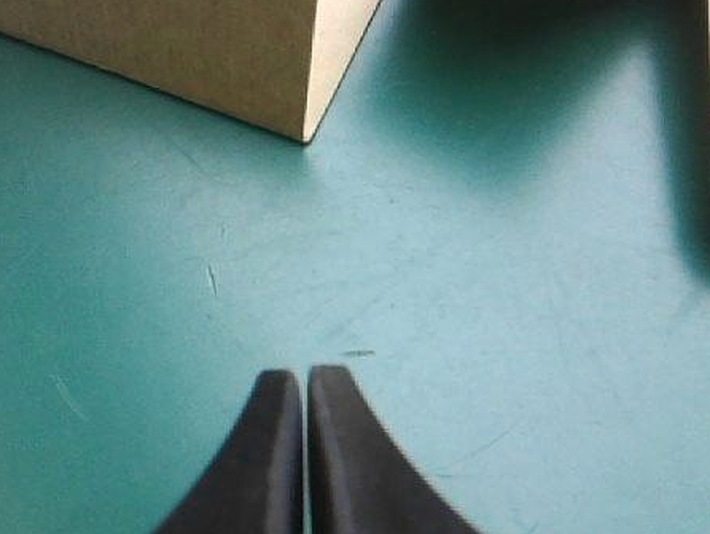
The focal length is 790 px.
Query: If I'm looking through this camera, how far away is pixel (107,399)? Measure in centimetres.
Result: roughly 23.4 cm
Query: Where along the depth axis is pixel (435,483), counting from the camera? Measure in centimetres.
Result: roughly 22.7 cm
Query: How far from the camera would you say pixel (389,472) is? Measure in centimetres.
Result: roughly 8.7 cm
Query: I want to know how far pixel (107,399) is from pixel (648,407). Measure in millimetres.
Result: roughly 157 mm
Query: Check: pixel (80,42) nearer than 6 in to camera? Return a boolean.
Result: false
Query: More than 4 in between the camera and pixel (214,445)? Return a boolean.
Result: true
